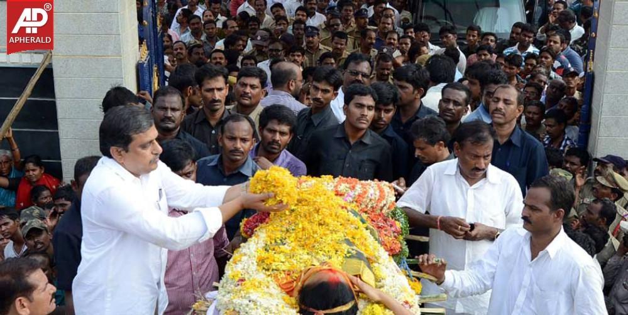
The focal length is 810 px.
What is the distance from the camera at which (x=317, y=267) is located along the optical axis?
4168mm

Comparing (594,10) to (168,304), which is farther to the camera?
(594,10)

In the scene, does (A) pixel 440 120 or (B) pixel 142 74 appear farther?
(B) pixel 142 74

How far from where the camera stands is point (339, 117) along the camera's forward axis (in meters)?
8.28

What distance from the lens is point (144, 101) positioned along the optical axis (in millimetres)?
8594

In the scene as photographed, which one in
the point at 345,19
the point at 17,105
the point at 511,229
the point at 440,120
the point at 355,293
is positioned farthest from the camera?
the point at 345,19

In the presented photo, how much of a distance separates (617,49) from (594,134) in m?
0.92

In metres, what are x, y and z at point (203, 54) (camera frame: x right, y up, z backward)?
(-1.68, 1.57, -12.22)

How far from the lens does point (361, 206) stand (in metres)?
5.16

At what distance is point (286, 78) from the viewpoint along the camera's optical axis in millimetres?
8477

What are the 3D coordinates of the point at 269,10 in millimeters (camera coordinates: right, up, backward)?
(-908, 3043, -16625)

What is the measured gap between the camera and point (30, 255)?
6.74m

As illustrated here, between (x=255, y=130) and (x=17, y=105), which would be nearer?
(x=255, y=130)

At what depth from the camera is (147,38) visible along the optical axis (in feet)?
30.9

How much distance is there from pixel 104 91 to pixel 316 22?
24.8ft

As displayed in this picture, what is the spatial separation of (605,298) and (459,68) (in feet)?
19.7

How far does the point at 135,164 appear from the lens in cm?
447

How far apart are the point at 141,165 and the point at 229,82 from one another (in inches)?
230

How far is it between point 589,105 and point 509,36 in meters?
5.79

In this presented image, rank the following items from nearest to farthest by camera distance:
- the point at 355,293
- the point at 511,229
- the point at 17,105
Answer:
the point at 355,293, the point at 511,229, the point at 17,105

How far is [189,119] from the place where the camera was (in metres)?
7.88

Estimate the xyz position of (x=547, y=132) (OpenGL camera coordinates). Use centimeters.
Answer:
(260, 28, -894)

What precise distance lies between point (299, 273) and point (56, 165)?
5.60m
